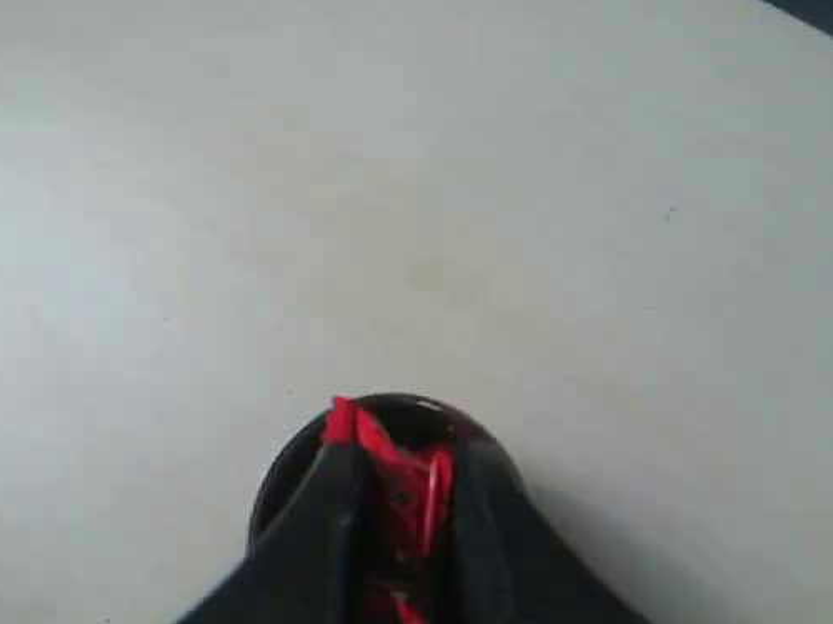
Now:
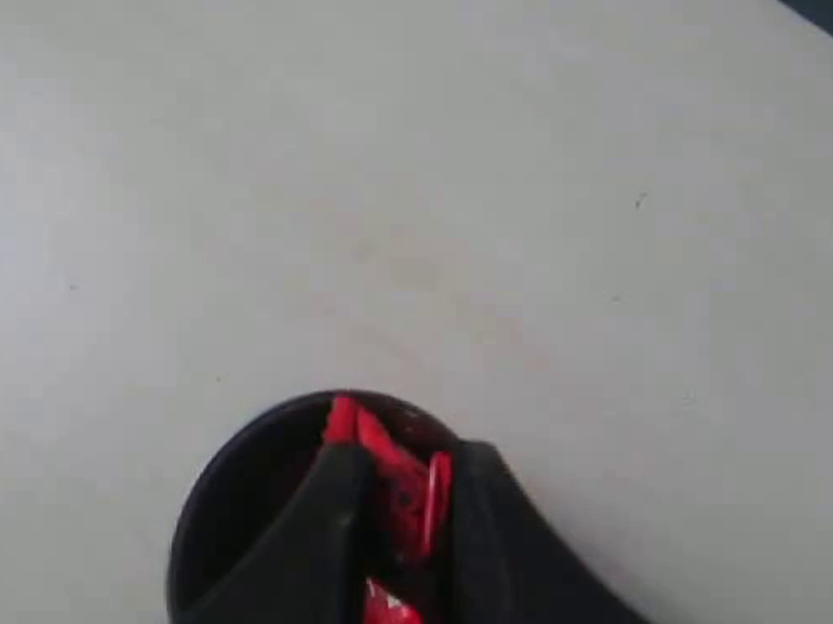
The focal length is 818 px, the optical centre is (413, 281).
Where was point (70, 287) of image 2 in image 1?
[164, 317]
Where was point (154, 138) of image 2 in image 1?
[231, 185]
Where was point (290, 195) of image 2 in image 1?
[350, 229]
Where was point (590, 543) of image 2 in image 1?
[632, 536]
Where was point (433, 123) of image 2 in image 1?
[476, 157]
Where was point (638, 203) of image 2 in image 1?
[671, 220]
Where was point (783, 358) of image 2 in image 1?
[816, 360]
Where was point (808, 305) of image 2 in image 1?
out of view
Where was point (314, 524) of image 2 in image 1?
on the gripper
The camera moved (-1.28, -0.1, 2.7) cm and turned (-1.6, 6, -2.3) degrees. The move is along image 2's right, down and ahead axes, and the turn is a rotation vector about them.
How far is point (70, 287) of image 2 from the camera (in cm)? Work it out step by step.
Same point in image 1: (164, 317)
Lens distortion: small
Corrected for the turn = (164, 317) rotated by (1.6, -6, 2.3) degrees = (66, 283)
Disparity in x = 66 − 70 = -4 px, too small to triangulate
Depth by eye ≈ 24.6 cm
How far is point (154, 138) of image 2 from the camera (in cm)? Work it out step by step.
Same point in image 1: (231, 185)
Lens distortion: small
Corrected for the turn = (231, 185) rotated by (1.6, -6, 2.3) degrees = (142, 149)
Disparity in x = 142 − 154 = -12 px
Pixels from centre = 142 − 413 = -271 px
Depth = (focal length × move right − pixels from centre × move ahead) / disparity = (818 × (-1.28) − (-271) × 2.7) / (-12) = (-1047.04 − (-731.7)) / (-12) = -315.34 / (-12) = 26.3 cm
